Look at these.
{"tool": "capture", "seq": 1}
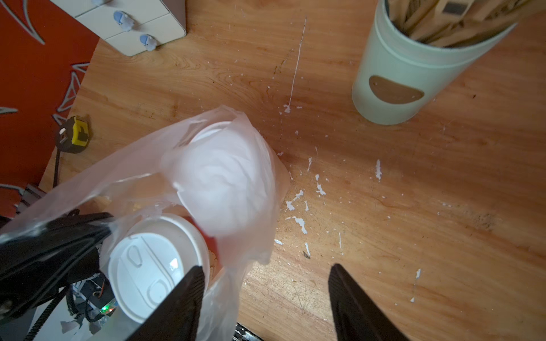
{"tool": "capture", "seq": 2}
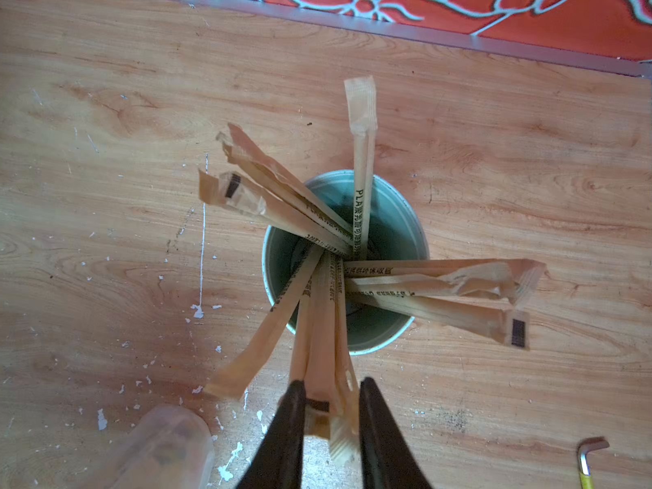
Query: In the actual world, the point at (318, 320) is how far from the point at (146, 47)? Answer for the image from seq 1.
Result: Approximately 0.591 metres.
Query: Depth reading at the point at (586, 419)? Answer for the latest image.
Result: Approximately 0.308 metres.
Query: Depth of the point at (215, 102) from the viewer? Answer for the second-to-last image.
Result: Approximately 0.388 metres.
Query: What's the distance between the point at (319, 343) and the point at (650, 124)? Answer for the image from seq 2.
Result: Approximately 0.519 metres.
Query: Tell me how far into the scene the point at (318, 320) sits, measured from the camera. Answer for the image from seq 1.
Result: Approximately 0.282 metres.
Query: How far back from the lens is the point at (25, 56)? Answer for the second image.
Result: Approximately 0.348 metres.
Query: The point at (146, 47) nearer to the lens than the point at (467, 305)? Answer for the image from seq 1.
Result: No.
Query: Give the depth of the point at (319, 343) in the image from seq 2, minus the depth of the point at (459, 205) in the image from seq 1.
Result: -0.121 metres.
